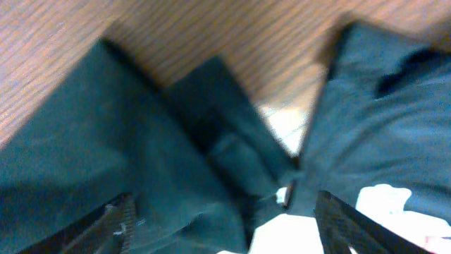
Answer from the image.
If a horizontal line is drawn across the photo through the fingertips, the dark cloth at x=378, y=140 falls above it.
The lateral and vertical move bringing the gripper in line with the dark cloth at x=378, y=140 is 9.5 cm to the right and 0.5 cm up.
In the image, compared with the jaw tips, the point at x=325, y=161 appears higher.
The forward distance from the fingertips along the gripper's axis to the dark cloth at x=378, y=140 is 5.3 cm.
